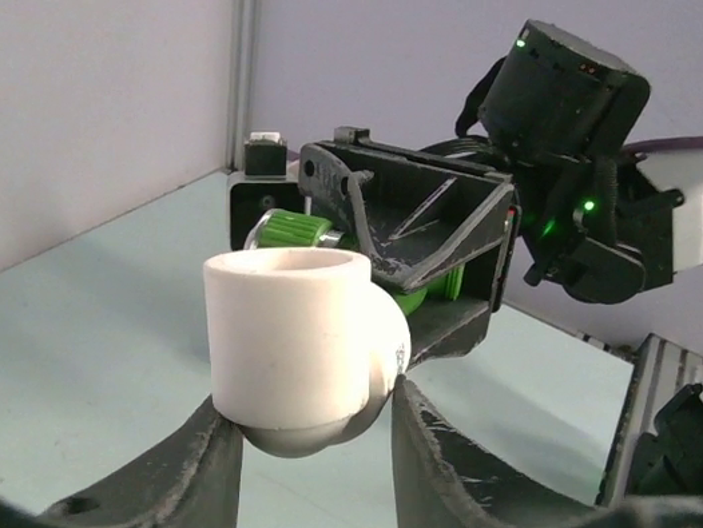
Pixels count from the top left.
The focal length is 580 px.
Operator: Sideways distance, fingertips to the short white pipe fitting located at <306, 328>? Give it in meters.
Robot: left 0.003 meters
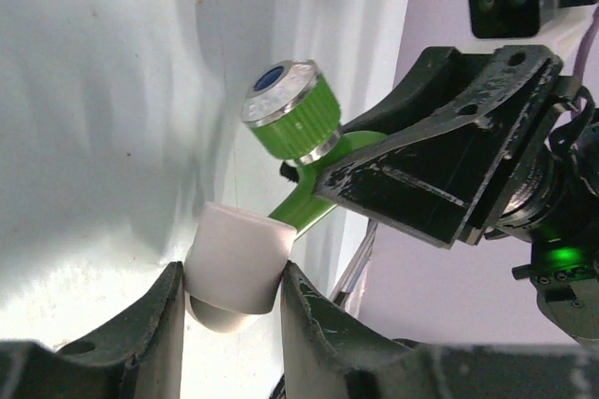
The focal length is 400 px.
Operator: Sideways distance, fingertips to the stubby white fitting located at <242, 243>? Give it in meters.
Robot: right 0.002 meters
